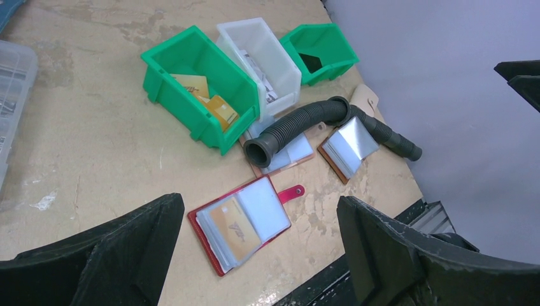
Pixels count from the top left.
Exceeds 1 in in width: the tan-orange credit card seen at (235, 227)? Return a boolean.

true

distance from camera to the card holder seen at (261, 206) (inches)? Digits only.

18.0

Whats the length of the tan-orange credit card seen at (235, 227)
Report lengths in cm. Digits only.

8.6

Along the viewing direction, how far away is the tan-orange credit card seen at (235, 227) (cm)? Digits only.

42.1

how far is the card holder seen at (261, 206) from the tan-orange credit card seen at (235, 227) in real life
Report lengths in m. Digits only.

0.059

